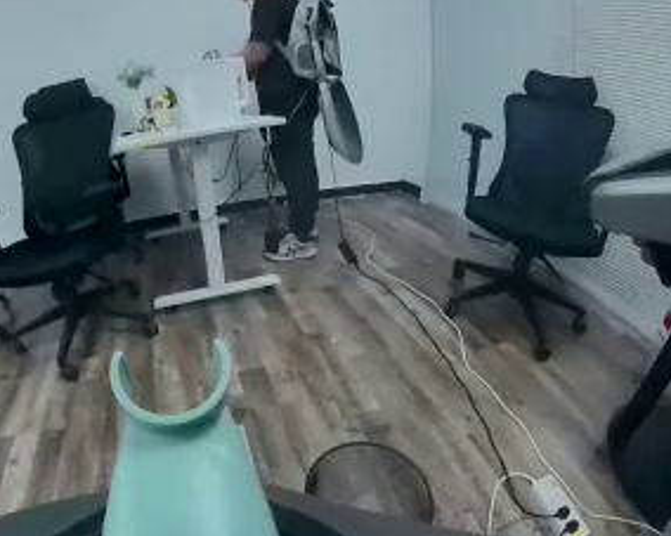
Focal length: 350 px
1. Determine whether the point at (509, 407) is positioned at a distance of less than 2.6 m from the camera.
Yes.
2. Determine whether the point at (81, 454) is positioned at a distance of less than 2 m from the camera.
Yes.
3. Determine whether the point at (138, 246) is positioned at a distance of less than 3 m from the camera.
Yes.
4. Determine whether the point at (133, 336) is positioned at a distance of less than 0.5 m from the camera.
No.
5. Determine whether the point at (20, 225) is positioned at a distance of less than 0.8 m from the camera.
No.
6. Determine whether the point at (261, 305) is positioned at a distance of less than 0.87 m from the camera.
No.
